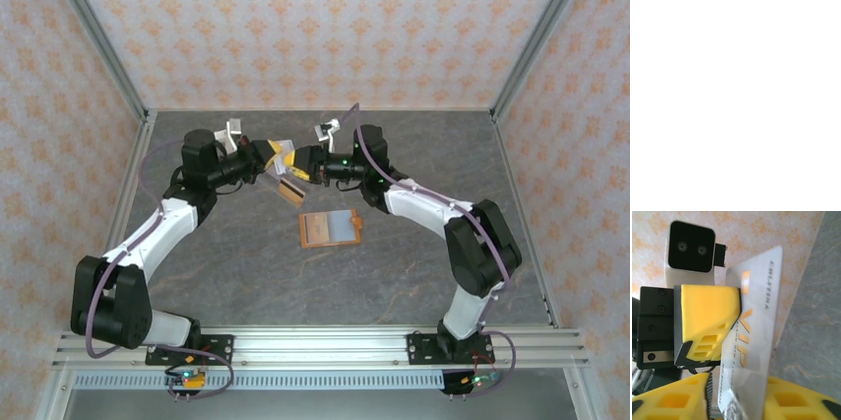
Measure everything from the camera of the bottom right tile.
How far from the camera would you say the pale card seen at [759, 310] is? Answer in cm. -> 7.3 centimetres from the camera.
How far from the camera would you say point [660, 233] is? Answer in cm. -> 53.7 centimetres from the camera.
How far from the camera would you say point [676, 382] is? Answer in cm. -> 7.7 centimetres from the camera.
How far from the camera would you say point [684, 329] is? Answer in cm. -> 9.3 centimetres from the camera.
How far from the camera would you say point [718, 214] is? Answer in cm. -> 54.3 centimetres from the camera.
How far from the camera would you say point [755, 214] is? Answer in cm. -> 55.5 centimetres from the camera.
